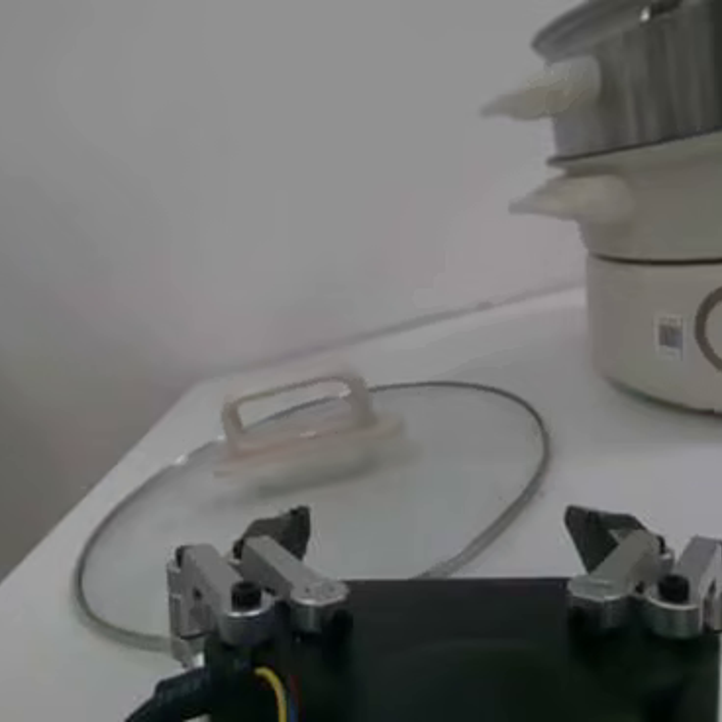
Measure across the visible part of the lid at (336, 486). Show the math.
True span ≈ 29.1 cm
Edges: (91, 540), (545, 440)
Apparent span = √((545 - 91)² + (540 - 440)²) = 465 px
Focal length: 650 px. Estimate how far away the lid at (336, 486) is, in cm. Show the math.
Depth = focal length · true span / apparent span = 650 · 29.1 / 465 = 40.7 cm
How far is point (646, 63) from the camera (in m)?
0.297
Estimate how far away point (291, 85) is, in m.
0.664
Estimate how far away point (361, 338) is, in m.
0.739
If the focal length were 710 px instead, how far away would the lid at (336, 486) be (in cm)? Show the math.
Depth = focal length · true span / apparent span = 710 · 29.1 / 465 = 44.4 cm
